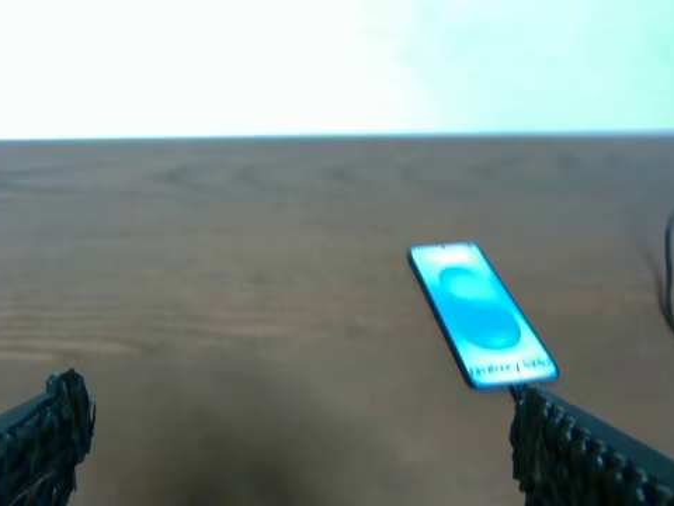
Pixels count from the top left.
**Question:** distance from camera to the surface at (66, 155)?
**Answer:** 535 millimetres.

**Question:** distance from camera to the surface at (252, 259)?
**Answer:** 432 millimetres.

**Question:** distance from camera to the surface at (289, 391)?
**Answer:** 331 millimetres.

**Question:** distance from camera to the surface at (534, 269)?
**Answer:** 471 millimetres.

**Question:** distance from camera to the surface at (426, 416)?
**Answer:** 330 millimetres.

